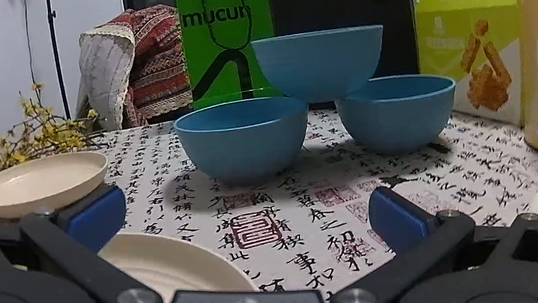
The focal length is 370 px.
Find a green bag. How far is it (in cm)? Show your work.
Location: (223, 13)
Endpoints: (182, 46), (273, 33)
Size in pixels = sqrt((273 - 182)**2 + (46 - 33)**2) = 92 px
Actual size ~ 17.1 cm
Distance from the camera = focal length * actual size / size in pixels = 370 * 17.1 / 92 = 68.8 cm
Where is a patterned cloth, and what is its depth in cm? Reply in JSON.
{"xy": [298, 231], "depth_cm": 28.4}
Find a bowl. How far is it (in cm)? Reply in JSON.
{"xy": [318, 66], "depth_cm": 36.7}
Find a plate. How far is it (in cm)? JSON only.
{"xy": [53, 181], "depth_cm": 47.1}
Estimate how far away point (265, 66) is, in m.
0.409
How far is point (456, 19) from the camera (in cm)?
47.8
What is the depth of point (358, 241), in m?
0.253
